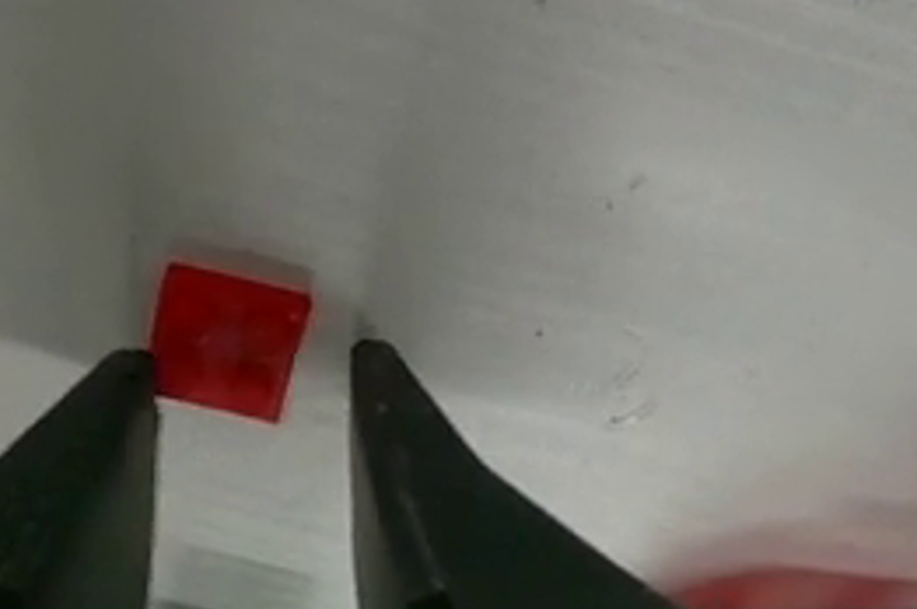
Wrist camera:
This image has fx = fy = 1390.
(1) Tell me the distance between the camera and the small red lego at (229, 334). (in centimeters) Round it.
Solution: 15 centimeters
